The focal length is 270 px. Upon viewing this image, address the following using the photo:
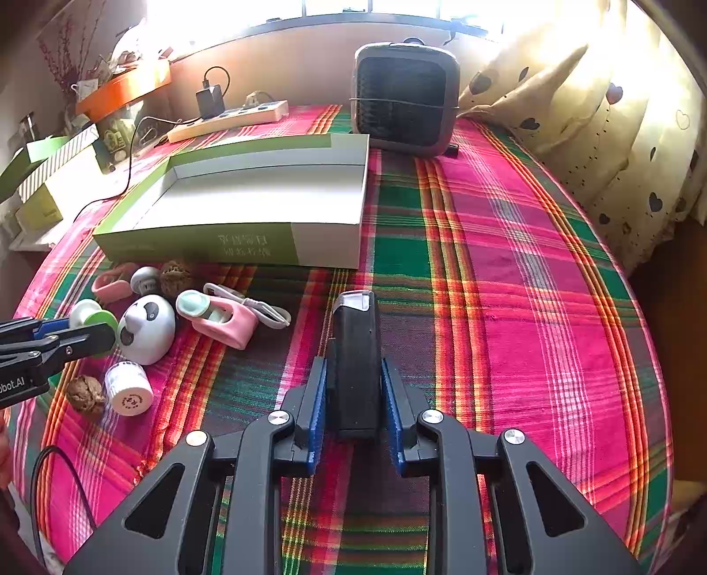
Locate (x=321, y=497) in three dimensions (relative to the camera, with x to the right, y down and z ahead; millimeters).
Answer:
(-13, 85, 92)

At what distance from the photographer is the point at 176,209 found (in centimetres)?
22.3

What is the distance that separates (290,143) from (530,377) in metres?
0.278

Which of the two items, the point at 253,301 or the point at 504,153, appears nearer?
the point at 253,301

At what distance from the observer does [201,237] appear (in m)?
0.154

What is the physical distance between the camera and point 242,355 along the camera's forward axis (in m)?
0.134

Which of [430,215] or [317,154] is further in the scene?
[317,154]

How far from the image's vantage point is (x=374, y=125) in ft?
0.835

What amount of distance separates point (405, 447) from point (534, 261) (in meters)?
0.179

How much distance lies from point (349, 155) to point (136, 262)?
22.3 centimetres

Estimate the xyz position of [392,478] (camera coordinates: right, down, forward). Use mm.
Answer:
(18, 78, 98)

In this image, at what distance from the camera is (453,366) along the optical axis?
0.129 meters

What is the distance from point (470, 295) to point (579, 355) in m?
0.088

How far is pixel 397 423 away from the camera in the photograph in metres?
0.075

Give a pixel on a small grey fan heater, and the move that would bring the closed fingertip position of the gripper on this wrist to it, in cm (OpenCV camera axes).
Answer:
[404,97], offset (5.4, -24.0, 9.1)

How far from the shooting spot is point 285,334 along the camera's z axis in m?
0.142

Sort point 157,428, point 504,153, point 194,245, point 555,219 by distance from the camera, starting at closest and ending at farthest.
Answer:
point 157,428
point 194,245
point 555,219
point 504,153

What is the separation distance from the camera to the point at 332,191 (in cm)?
22.2
